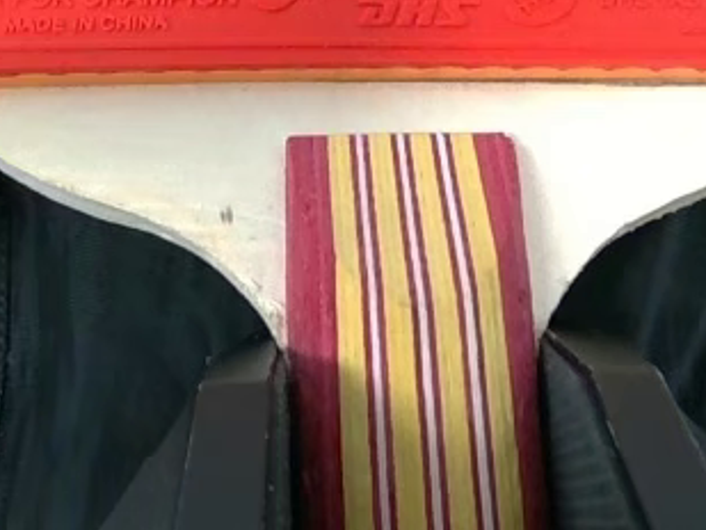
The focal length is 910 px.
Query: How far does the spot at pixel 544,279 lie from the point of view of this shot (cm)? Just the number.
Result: 9.3
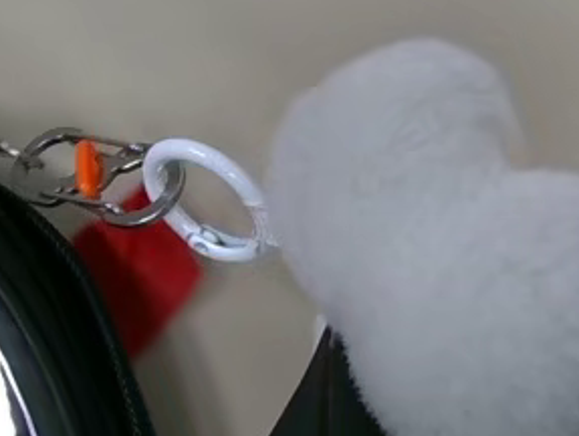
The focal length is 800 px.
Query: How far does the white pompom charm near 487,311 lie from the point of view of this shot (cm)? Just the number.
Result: 6.1
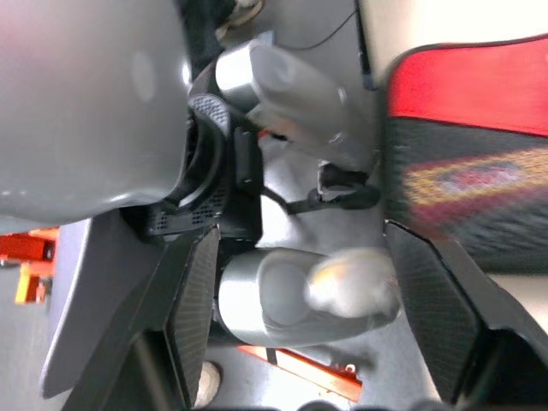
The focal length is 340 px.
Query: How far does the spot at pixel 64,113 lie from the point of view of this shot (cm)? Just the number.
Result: 11.3
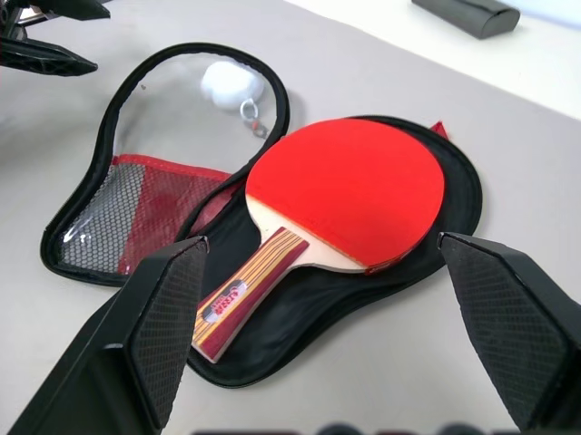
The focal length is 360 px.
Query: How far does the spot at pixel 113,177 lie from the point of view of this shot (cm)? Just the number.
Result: 31.2
